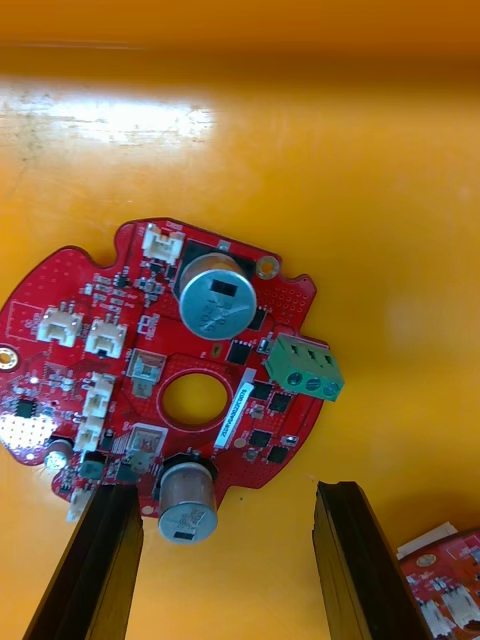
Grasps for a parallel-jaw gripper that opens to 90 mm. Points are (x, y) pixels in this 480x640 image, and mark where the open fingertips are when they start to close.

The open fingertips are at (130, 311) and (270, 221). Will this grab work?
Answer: Yes

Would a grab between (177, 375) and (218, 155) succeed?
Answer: Yes

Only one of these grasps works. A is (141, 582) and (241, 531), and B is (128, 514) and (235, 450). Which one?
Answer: B

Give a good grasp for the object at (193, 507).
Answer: [[120, 493], [250, 480]]

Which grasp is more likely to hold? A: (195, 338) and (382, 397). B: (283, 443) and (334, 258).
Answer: B

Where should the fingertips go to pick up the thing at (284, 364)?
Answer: [[281, 408], [322, 306]]

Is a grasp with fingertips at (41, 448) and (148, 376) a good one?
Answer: No

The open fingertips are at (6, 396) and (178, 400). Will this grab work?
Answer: No

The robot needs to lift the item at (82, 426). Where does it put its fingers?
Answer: [[22, 396], [159, 428]]

